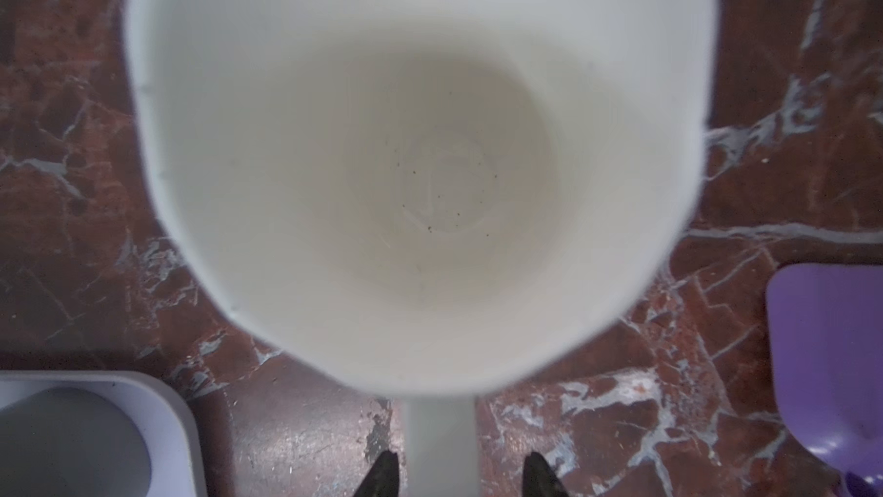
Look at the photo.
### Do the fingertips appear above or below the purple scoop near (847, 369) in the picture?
below

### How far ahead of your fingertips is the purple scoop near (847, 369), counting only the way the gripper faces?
approx. 5.0 centimeters

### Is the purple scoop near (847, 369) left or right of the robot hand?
right

